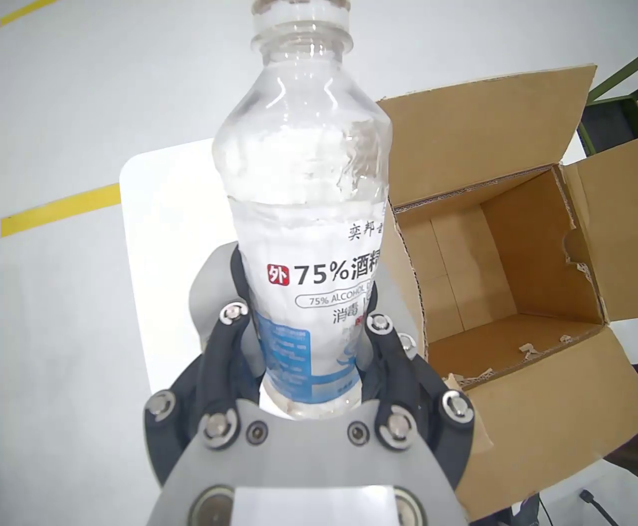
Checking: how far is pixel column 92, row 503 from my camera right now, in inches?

about 36.1 in

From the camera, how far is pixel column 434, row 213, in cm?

about 39.6 cm

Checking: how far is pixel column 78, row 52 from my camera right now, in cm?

about 111.1 cm

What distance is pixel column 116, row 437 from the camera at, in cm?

about 95.9 cm

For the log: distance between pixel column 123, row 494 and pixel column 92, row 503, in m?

about 0.171 m

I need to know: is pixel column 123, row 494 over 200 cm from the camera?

no

